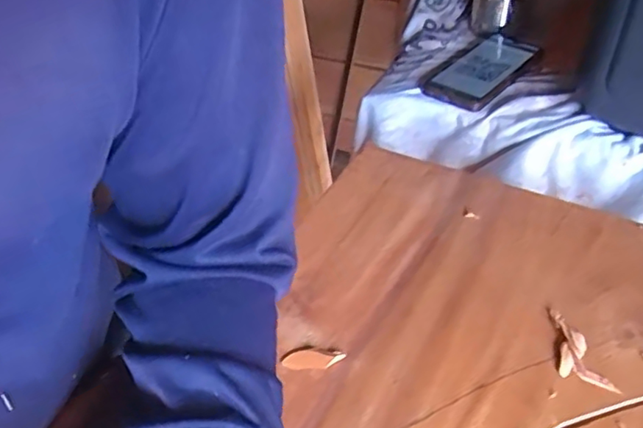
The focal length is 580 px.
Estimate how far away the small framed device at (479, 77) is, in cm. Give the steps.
Edges: (422, 90), (537, 49)
Physical span: about 14.9 cm
Span in the image = sqrt((537 - 422)^2 + (90 - 49)^2) = 122 px
Distance from the camera = focal length * physical span / span in the image = 580 * 14.9 / 122 = 70.8 cm
